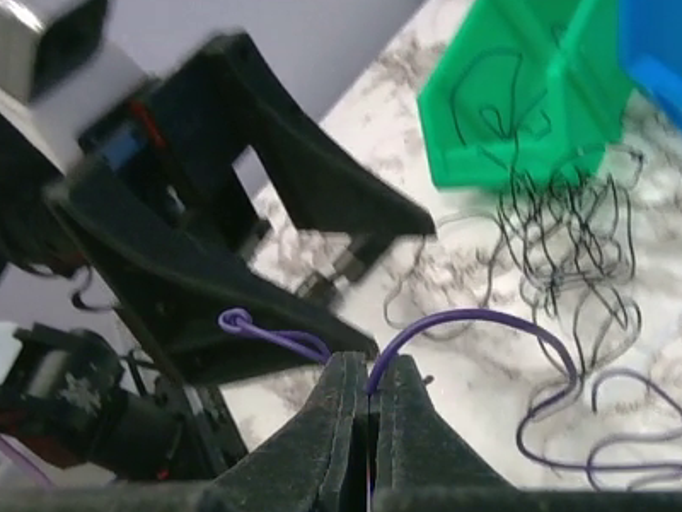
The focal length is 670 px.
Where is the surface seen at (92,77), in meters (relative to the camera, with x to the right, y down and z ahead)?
(-0.092, -0.066, 0.261)

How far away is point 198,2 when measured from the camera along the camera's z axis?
73.8 cm

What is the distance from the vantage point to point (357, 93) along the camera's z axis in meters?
0.745

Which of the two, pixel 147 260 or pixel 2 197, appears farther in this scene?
pixel 2 197

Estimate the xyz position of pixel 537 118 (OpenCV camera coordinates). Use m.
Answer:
(0.146, -0.102, 0.488)

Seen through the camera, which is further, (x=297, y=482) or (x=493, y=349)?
(x=493, y=349)

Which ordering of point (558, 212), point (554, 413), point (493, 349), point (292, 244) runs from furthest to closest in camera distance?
point (292, 244) → point (558, 212) → point (493, 349) → point (554, 413)

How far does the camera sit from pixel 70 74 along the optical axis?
25.3 centimetres

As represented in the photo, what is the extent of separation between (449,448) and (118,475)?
51.1 cm

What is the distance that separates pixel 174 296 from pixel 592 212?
26.7 centimetres

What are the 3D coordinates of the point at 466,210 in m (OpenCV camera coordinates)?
(0.094, -0.033, 0.492)

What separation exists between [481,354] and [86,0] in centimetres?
28.2

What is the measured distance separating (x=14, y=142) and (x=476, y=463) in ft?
0.879

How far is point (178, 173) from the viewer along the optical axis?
281mm

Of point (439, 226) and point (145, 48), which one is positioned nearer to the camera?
point (439, 226)

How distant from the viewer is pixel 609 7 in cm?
40.4

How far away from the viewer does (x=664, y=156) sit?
39.2 cm

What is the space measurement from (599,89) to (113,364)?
402 mm

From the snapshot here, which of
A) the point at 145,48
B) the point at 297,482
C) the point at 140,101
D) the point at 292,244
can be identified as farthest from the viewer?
the point at 145,48

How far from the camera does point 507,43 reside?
503mm

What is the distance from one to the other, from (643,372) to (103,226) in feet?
0.841

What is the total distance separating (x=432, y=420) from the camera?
0.320 ft

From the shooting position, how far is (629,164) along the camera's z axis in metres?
0.407
